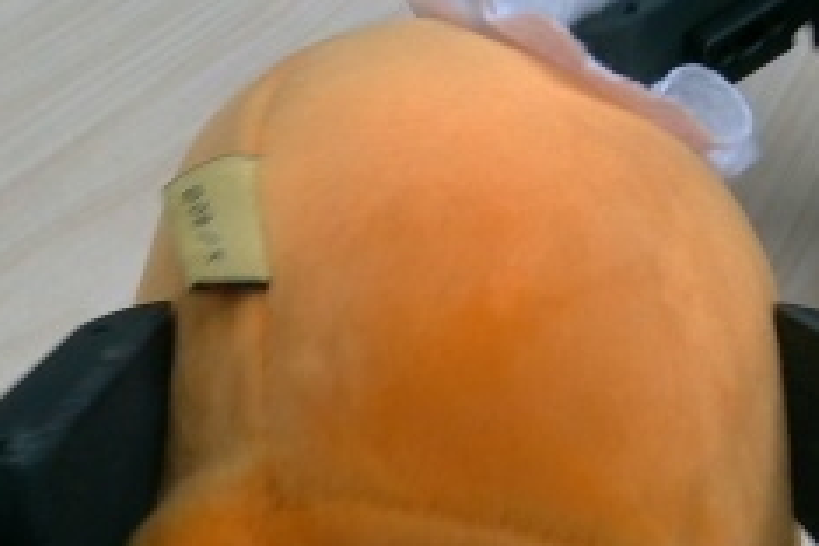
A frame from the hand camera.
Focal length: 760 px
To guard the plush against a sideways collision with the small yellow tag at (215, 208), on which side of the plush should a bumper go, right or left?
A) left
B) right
A) left
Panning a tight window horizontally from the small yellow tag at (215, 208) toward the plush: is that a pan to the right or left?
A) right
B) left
A) right
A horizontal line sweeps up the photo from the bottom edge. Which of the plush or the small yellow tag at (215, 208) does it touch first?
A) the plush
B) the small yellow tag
A) the plush
